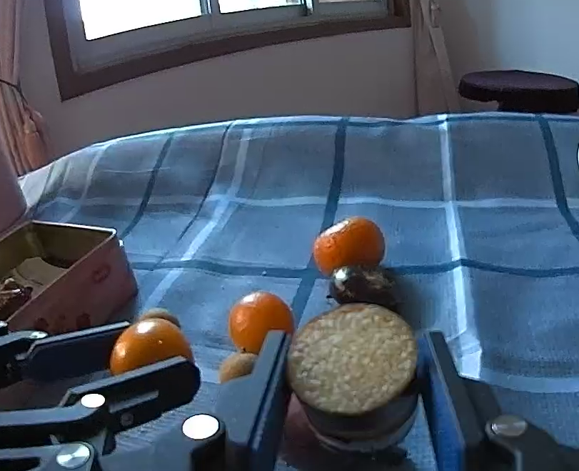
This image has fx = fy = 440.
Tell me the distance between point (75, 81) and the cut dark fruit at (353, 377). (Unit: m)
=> 1.319 m
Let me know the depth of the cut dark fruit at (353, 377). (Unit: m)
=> 0.100 m
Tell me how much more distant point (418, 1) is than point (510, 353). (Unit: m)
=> 1.924 m
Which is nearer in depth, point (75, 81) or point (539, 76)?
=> point (75, 81)
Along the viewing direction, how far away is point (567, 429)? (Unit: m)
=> 0.153 m
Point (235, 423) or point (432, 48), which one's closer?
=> point (235, 423)
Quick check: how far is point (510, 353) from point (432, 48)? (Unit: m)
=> 2.382 m
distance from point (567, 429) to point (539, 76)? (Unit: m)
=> 2.246 m
